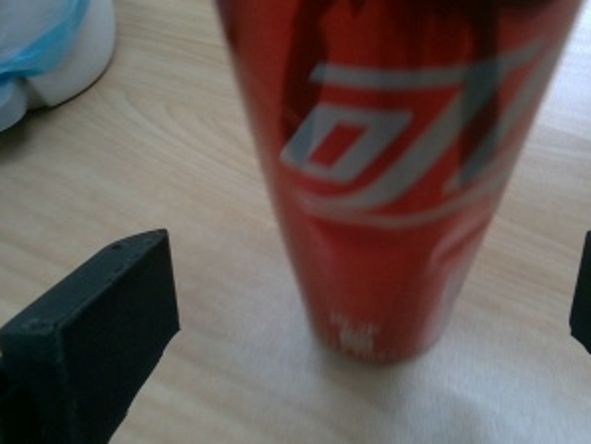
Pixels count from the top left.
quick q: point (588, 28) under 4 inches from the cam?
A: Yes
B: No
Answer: B: No
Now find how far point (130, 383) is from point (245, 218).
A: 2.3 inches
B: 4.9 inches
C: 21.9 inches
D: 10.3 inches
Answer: B: 4.9 inches
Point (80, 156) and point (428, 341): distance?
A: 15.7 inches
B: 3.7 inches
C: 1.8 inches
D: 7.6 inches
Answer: D: 7.6 inches
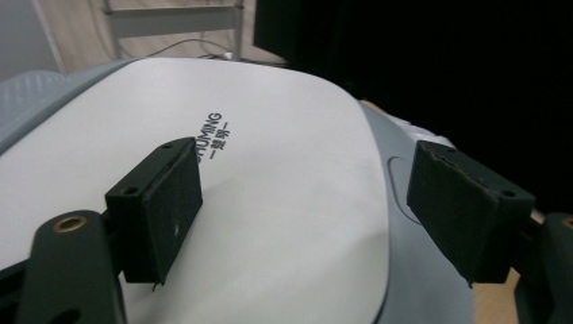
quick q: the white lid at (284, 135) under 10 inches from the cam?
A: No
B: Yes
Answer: B: Yes
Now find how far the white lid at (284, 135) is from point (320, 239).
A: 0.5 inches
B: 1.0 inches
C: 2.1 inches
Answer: C: 2.1 inches
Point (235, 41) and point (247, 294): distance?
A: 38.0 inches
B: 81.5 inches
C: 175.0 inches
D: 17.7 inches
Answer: B: 81.5 inches
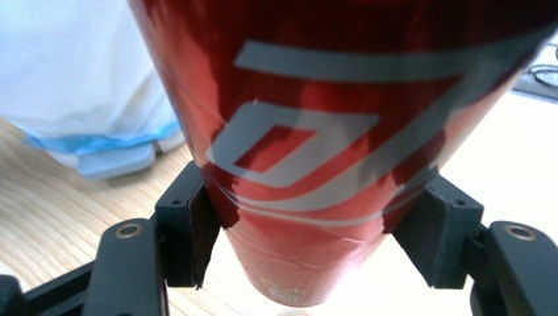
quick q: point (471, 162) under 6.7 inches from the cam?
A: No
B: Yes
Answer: A: No
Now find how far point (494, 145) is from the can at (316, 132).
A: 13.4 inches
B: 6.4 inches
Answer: A: 13.4 inches
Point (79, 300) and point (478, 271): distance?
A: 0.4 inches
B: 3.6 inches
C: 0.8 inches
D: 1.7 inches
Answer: B: 3.6 inches
